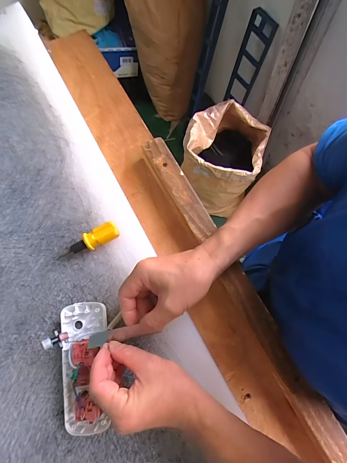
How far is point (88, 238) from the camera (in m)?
0.356
